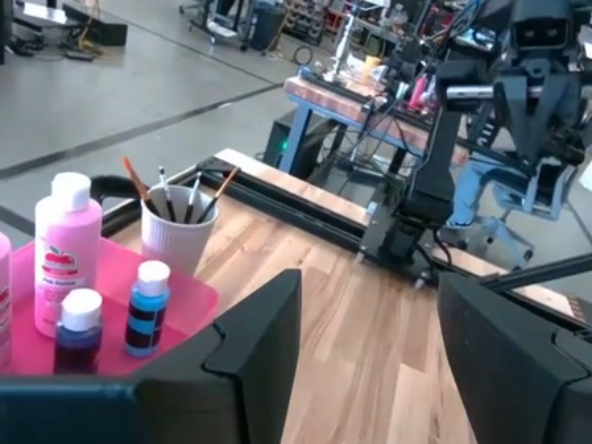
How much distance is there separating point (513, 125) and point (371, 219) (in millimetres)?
424

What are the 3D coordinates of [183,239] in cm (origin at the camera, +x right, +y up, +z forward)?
(-12.0, -1.8, 47.3)

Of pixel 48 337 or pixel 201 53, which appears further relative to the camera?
pixel 201 53

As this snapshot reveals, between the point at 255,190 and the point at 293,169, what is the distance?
3.695ft

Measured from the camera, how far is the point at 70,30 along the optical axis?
13.053ft

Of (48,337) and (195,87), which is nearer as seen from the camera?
(48,337)

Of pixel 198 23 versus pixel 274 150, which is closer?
pixel 274 150

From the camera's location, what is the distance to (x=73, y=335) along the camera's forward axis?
1.134 feet

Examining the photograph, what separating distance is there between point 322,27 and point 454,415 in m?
6.277

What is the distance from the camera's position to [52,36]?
3.857 meters

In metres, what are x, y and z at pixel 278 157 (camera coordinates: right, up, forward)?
(-0.086, 0.340, 2.270)

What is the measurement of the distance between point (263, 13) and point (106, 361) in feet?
20.401

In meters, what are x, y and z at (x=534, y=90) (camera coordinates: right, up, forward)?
(0.219, 0.122, 0.373)

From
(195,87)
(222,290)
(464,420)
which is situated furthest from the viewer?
(195,87)

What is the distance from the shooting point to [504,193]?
276.9 cm

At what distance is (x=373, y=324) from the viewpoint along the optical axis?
578mm

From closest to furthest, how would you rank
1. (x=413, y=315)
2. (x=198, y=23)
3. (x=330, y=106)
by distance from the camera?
(x=413, y=315) < (x=330, y=106) < (x=198, y=23)

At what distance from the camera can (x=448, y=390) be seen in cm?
51.1

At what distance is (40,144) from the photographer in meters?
2.430

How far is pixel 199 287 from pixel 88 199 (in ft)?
0.449

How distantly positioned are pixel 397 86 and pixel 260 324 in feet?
5.493

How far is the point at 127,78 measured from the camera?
12.249 feet

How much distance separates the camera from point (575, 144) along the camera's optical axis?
54.83 inches
